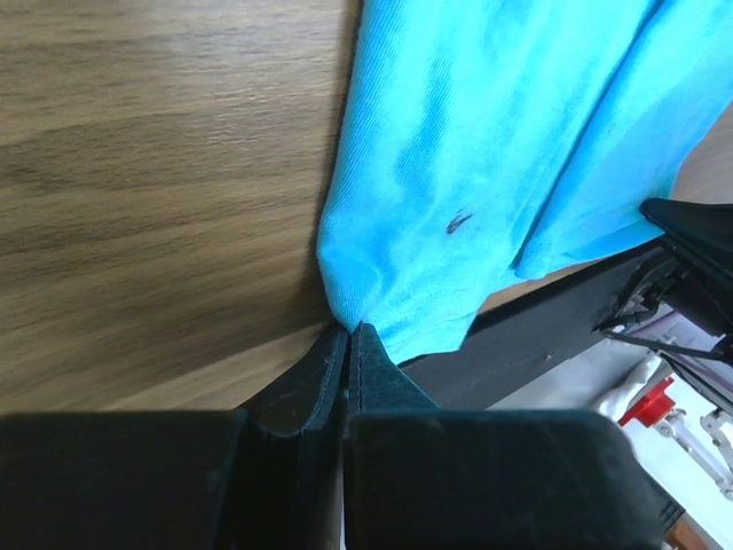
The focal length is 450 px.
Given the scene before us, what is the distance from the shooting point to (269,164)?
3.86 inches

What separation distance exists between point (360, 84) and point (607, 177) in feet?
0.50

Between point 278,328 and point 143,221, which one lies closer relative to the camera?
point 143,221

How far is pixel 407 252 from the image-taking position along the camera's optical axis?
0.14 metres

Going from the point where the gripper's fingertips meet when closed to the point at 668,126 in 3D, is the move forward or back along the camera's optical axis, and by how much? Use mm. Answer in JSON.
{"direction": "forward", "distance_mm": 52}

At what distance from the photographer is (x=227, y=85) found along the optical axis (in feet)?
0.27

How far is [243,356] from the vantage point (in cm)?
13.9

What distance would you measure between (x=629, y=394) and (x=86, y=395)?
830 millimetres

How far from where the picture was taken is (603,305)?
0.37m

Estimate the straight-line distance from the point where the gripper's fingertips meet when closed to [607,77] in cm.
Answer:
12.1

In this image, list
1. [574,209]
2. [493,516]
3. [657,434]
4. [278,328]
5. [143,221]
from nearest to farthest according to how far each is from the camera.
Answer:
1. [493,516]
2. [143,221]
3. [278,328]
4. [574,209]
5. [657,434]

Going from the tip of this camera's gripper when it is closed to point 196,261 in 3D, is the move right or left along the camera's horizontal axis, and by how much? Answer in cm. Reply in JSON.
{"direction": "left", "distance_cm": 3.5}

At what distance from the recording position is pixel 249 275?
0.386 feet

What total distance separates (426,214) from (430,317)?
54mm

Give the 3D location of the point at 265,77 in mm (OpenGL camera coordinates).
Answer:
(-20, 39, -85)

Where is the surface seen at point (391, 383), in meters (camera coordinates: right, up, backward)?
(0.004, -0.021, -0.091)

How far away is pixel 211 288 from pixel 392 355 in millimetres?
85

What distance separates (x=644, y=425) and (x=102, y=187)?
154.4 cm

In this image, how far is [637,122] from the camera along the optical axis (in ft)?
0.60

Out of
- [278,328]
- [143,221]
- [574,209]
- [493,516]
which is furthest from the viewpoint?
[574,209]

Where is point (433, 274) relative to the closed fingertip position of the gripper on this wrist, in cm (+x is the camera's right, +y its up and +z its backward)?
(2.9, 1.9, -1.5)

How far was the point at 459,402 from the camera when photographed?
310mm

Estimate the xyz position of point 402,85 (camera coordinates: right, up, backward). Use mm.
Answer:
(7, 44, -101)

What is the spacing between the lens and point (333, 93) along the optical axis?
0.10 metres

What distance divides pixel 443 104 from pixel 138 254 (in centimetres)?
8.1

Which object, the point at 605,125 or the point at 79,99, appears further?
the point at 605,125

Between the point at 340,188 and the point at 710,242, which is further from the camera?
the point at 710,242
